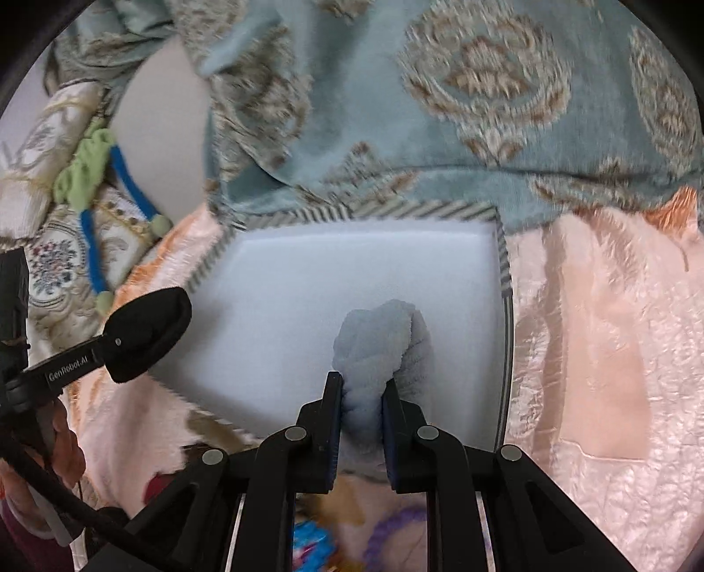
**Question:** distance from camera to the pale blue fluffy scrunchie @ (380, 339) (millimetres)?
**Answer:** About 113 millimetres.

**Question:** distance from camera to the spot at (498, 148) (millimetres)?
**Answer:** About 236 millimetres.

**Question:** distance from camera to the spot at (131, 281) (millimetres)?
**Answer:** About 413 millimetres.

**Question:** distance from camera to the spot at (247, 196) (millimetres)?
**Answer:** About 388 millimetres.

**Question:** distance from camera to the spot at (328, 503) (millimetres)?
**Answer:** About 142 millimetres.

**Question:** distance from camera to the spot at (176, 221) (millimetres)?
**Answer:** About 635 millimetres.

